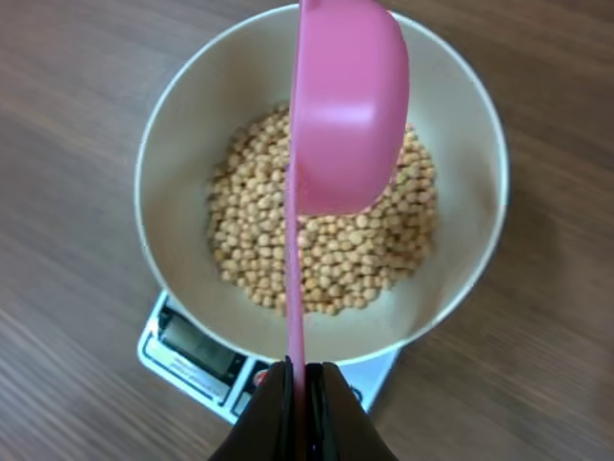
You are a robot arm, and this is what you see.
**Question:** Of point (473, 350) and point (207, 81), which lies nearer to the camera?
**Answer:** point (207, 81)

**Question:** How far do you reckon point (152, 287) is from point (264, 86)?
**Answer:** 6.4 in

**Question:** depth of point (198, 167)
**Answer:** 9.2 in

**Question:** Could you figure out which of point (152, 287) and point (426, 372) is farther away?
**Answer:** point (152, 287)

**Question:** how far away is point (426, 372) from point (207, 81)
**Answer:** 8.4 in

**Question:** Tell me if point (612, 179) is beyond 7 in from the camera. Answer yes or no.
**Answer:** yes

